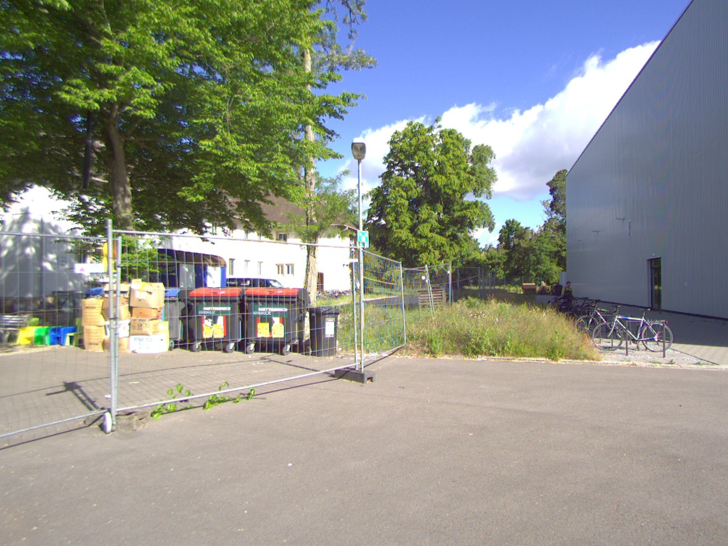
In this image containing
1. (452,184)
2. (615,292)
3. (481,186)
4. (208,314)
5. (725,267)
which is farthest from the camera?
(481,186)

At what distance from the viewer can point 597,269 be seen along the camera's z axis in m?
39.0

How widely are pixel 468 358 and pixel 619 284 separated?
28406 millimetres

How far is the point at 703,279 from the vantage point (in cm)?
1940

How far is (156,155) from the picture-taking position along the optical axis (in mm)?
13911

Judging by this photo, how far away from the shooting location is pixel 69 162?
14.0m

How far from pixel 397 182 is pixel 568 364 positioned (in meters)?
41.4

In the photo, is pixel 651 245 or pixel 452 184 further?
pixel 452 184

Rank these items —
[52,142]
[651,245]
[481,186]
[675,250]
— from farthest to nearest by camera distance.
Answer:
[481,186] > [651,245] > [675,250] > [52,142]

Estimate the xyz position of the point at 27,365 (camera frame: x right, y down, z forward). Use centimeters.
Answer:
(-601, 158, 835)

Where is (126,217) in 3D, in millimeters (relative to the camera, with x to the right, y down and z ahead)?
(-6375, -1450, 12507)

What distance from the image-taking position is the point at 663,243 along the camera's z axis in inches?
966

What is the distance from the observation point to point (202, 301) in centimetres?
1052

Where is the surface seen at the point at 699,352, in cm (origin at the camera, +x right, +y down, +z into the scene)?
(720, 165, 968)

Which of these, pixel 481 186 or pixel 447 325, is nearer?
pixel 447 325

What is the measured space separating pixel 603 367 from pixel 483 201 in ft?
198

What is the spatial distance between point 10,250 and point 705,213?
33.6 m

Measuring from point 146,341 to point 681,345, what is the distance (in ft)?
41.5

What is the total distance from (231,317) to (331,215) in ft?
35.6

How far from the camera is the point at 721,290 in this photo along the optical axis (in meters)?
18.5

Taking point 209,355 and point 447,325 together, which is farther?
point 447,325

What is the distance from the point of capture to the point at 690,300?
21.3 metres

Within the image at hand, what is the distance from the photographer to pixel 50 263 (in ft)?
83.4
